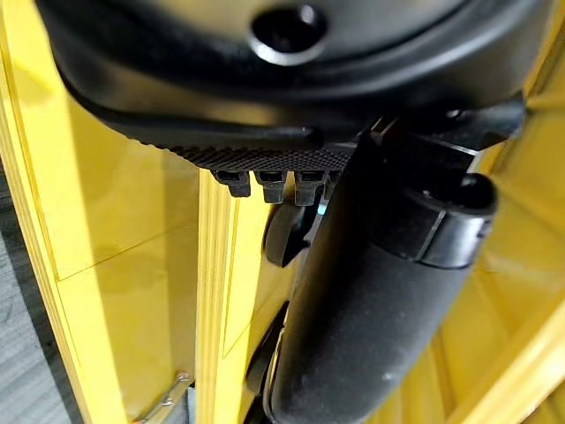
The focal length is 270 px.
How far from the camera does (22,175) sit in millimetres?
429

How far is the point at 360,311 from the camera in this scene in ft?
0.231

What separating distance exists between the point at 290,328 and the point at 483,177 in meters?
0.071

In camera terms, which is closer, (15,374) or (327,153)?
(327,153)

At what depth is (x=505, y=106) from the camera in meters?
0.051

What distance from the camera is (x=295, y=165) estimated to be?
0.085 m

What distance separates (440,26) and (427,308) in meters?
0.060

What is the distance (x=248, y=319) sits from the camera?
1.631ft

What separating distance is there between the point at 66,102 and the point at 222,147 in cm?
56.7

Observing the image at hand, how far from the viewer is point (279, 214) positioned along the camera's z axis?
419 mm

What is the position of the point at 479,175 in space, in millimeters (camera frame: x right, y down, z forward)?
(43, -11, 62)

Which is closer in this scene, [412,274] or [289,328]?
[412,274]

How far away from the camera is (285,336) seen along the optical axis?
94 mm

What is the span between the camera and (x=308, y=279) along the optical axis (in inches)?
3.20

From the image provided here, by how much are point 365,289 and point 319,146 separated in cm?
3.9

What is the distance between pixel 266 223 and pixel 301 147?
356 millimetres

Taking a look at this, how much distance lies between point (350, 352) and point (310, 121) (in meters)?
0.063

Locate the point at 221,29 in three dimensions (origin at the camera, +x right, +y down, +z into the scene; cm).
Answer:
(-1.2, -3.1, 4.3)

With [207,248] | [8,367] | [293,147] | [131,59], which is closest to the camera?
[131,59]

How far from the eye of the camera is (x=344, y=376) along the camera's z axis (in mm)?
80

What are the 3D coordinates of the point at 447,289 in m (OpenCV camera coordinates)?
(0.038, 0.016, 0.067)

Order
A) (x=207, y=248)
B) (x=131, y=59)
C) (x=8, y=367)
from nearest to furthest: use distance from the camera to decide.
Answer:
(x=131, y=59) → (x=207, y=248) → (x=8, y=367)

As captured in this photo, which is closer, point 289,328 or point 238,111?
point 238,111
